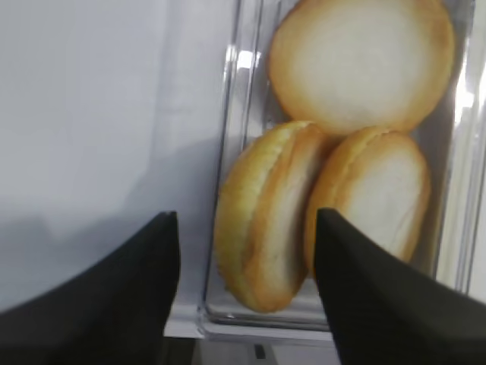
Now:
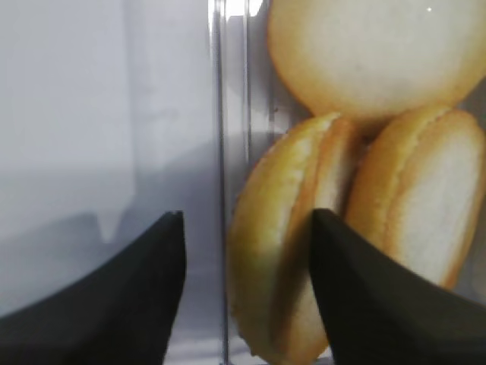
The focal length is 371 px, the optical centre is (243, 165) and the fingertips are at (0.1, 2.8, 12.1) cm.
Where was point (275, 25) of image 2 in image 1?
[274, 52]
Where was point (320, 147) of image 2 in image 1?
[297, 137]
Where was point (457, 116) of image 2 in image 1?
[400, 138]
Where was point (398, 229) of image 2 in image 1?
[347, 206]
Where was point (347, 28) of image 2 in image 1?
[326, 62]
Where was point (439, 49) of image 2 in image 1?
[393, 88]
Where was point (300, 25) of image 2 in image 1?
[292, 55]
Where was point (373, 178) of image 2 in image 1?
[331, 167]
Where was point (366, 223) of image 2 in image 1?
[321, 198]
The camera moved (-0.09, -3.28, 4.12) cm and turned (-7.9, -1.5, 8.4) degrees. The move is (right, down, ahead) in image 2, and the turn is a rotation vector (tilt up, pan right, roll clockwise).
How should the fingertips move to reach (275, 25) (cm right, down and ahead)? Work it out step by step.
In image 1: (274, 52)
Lens distortion: small
Without the rotation = (274, 52) rotated by (7.9, 1.5, -8.4) degrees = (264, -11)
Parallax in y = -11 - 25 = -36 px
Pixels from centre = -11 - 165 = -176 px
Depth = (focal length * move down - pixels from centre * move ahead) / parallax = (371 * (-3.28) - (-176) * 4.12) / (-36) = (-1216.88 - (-725.12)) / (-36) = -491.76 / (-36) = 13.7 cm
Right of the camera = (x - centre x) * depth / focal length = (275 - 243) * 13.7 / 371 = 1.2 cm
Down from the camera = (y - centre y) * depth / focal length = (25 - 165) * 13.7 / 371 = -5.2 cm
From the fingertips = (right, down, depth) - fingertips = (1.2, -5.2, 13.7) - (0.1, 2.8, 12.1) = (1.1, -8.0, 1.6) cm
Between the fingers? no
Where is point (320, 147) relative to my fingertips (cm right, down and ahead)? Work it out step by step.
In image 1: (297, 137)
Lens distortion: small
Without the rotation = (297, 137) rotated by (7.9, 1.5, -8.4) degrees = (300, 76)
Parallax in y = 76 - 147 = -71 px
Pixels from centre = 76 - 165 = -89 px
Depth = (focal length * move down - pixels from centre * move ahead) / parallax = (371 * (-3.28) - (-89) * 4.12) / (-71) = (-1216.88 - (-366.68)) / (-71) = -850.2 / (-71) = 12.0 cm
Right of the camera = (x - centre x) * depth / focal length = (320 - 243) * 12.0 / 371 = 2.5 cm
Down from the camera = (y - centre y) * depth / focal length = (147 - 165) * 12.0 / 371 = -0.6 cm
From the fingertips = (right, down, depth) - fingertips = (2.5, -0.6, 12.0) - (0.1, 2.8, 12.1) = (2.4, -3.4, -0.1) cm
Between the fingers? no
